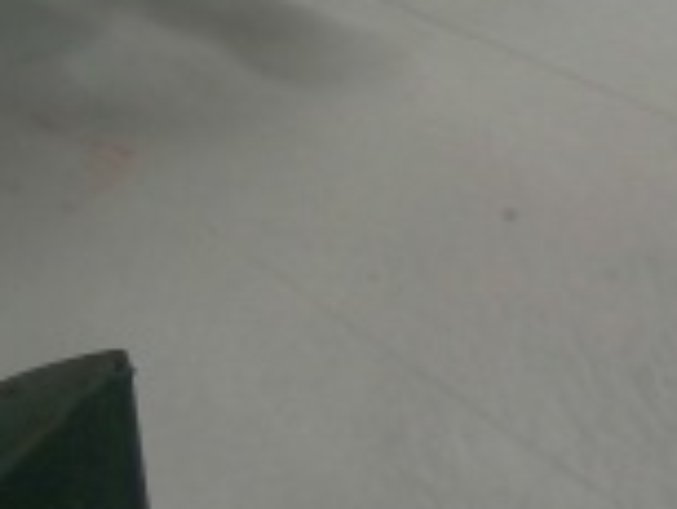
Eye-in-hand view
The photo places the spot at (196, 325) at a depth of 0.233 metres.
The photo places the spot at (179, 418) at a depth of 0.216 metres.
The photo places the spot at (55, 170) at a depth of 0.284 metres.
The photo places the spot at (515, 19) at a depth of 0.281 metres.
The photo places the spot at (351, 112) at a depth of 0.270 metres.
The photo places the spot at (33, 161) at a depth of 0.289 metres.
